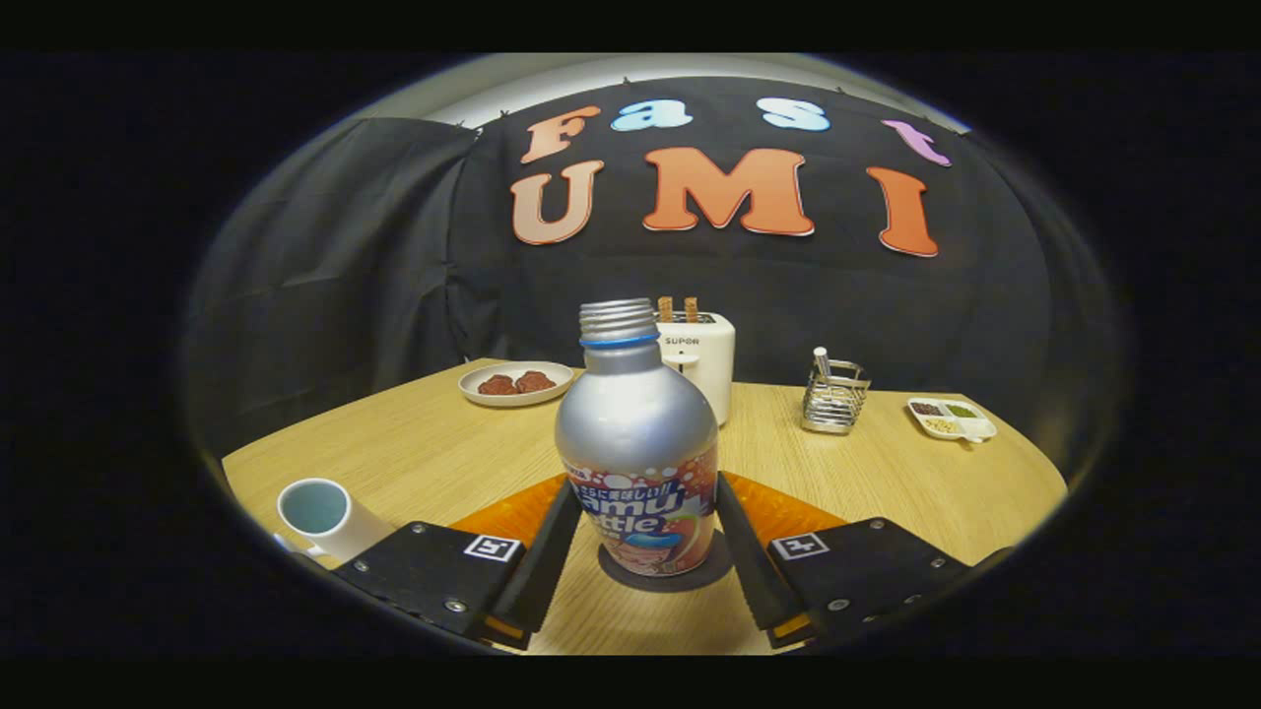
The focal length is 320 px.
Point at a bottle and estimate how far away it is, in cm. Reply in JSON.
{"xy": [636, 424], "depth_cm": 10.1}
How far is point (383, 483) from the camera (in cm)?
25.7
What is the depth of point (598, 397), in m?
0.11
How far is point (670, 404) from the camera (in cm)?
10.6
